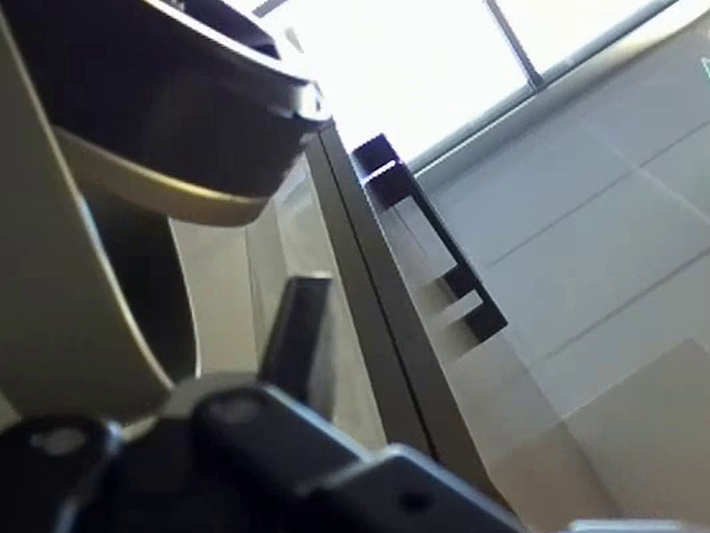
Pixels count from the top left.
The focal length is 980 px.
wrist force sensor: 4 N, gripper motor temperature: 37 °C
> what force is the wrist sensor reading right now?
4 newtons
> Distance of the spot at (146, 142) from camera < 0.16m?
no
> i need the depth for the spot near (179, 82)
0.21m
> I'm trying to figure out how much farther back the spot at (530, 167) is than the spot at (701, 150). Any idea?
0.62m
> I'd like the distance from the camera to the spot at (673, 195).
3.02m
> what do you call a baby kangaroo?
a joey
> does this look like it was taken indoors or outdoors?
indoors
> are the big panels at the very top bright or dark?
very bright
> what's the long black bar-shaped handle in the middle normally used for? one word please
pulling
